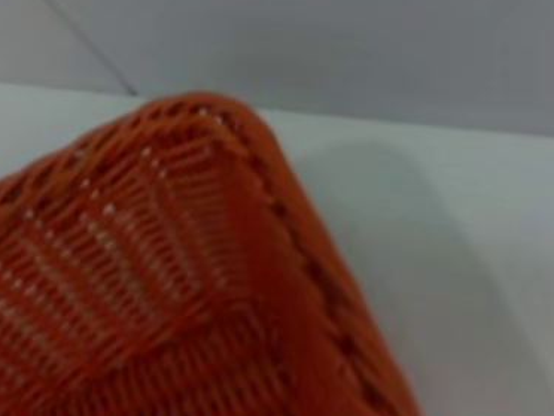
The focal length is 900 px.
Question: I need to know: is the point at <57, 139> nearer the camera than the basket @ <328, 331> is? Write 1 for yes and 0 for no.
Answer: 0

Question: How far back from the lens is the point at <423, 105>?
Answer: ~36.8 cm.

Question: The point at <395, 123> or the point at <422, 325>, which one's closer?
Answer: The point at <422, 325>.

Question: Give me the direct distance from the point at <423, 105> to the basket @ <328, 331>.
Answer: ~14.8 cm.

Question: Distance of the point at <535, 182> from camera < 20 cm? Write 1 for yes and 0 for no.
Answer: 0

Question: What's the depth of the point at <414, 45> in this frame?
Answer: ~33.0 cm.

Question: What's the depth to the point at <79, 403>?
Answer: ~37.6 cm.

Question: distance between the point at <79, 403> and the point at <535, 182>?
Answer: ~20.5 cm.

